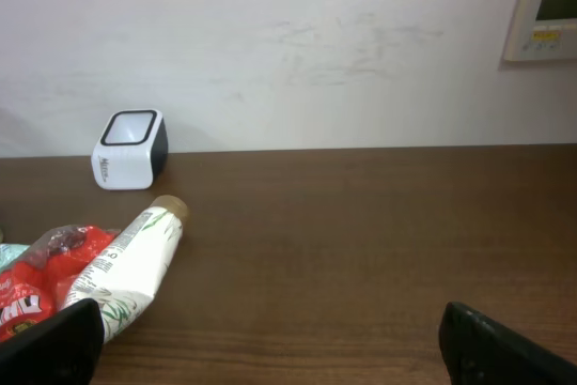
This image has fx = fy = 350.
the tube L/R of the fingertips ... left
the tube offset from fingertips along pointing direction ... 16 cm
